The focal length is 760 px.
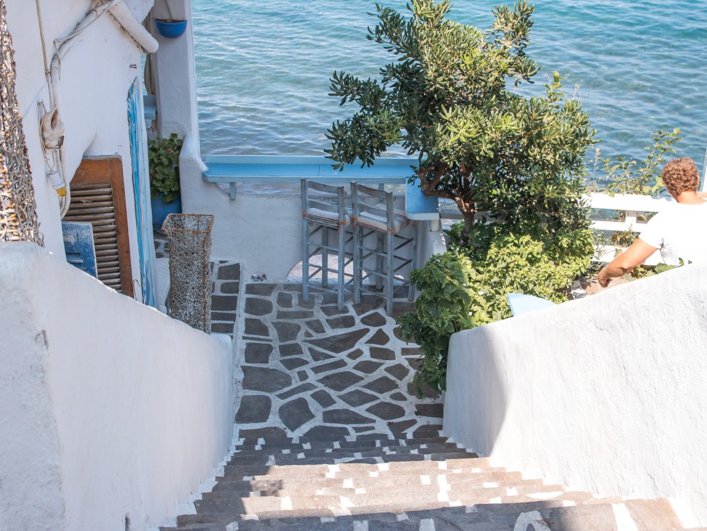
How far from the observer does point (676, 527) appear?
252cm

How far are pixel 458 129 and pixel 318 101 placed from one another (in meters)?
14.1

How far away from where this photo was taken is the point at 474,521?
2.75 metres

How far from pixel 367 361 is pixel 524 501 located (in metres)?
5.75

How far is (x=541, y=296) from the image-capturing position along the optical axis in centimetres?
689

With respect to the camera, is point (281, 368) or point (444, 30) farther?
point (281, 368)

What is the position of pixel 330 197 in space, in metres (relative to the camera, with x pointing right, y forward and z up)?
(-0.29, 9.86, 0.87)

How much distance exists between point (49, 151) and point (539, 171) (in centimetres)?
442

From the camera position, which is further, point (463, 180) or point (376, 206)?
point (376, 206)

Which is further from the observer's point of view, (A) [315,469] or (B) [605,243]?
(B) [605,243]

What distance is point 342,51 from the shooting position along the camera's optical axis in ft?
75.6

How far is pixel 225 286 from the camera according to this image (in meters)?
10.1

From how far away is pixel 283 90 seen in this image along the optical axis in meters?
21.1

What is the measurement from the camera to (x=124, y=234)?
197 inches

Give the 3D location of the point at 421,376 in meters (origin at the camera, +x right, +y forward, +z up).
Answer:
(0.67, 7.56, -1.10)

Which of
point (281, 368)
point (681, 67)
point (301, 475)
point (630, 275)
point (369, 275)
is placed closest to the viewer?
point (301, 475)

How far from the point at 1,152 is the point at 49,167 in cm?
134

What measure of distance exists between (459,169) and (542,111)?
48.8 inches

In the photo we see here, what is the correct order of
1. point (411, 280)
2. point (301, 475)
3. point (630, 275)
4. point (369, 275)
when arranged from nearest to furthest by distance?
point (301, 475) → point (630, 275) → point (411, 280) → point (369, 275)

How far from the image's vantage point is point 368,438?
733 centimetres

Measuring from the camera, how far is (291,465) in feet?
16.6

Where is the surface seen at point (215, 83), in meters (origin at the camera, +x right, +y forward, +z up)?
(-3.90, 21.68, 5.13)

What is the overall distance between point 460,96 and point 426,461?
363 cm
